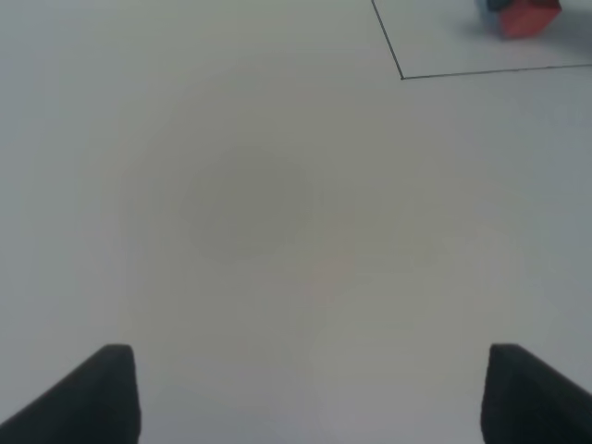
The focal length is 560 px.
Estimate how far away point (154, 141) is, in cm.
46.5
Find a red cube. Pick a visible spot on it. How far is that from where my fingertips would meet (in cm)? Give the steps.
Where the fingertips would meet: pixel (316, 362), depth ≈ 12.4 cm
Red cube: pixel (524, 18), depth ≈ 56.6 cm
Ahead = object depth − fingertip depth = 56.6 − 12.4 = 44.2 cm
Right of the fingertips ≈ 22.0 cm
Down from the fingertips ≈ -23.7 cm
Straight-line distance = √(ahead² + right² + down²) = √(44.2² + 22.0² + (-23.7)²) = 54.8 cm
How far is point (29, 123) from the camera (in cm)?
46.8
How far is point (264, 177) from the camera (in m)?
0.448
